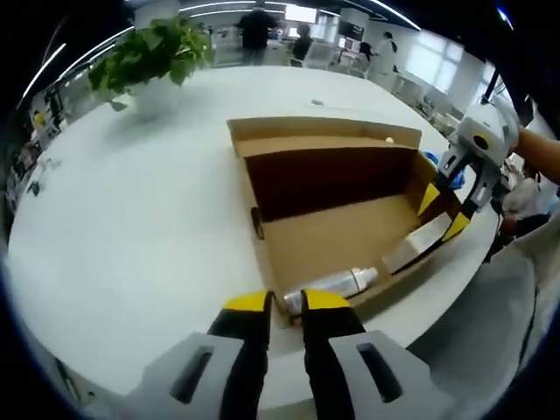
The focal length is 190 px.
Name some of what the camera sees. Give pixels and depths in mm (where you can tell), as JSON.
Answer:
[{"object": "white carton", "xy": [418, 243], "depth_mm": 167}, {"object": "brown cardboard shoe box", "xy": [324, 236], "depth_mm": 231}, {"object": "potted green plant", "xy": [154, 57]}, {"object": "silver tube", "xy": [337, 283], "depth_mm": 169}]

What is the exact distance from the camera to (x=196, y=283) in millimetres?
176

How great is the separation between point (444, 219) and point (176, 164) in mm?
438

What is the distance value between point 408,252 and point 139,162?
464mm

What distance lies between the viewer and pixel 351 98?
59.0 centimetres

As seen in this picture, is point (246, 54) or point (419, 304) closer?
point (419, 304)

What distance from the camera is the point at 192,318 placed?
0.503 feet

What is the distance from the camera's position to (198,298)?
0.548 ft

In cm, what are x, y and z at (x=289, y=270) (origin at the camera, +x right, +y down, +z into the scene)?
(0.3, 7.0, 19.9)

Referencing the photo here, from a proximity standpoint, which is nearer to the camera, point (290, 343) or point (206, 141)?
point (290, 343)

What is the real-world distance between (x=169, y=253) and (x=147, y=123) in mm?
410

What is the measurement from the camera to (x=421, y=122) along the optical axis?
635 mm

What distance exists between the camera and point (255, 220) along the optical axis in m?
0.145

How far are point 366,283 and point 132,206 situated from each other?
0.343 meters

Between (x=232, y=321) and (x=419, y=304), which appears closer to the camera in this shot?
(x=232, y=321)

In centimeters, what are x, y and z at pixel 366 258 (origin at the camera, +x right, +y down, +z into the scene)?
(10.3, 6.5, 21.8)

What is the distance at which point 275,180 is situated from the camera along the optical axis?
20.8 cm

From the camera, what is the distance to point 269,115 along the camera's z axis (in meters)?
0.405
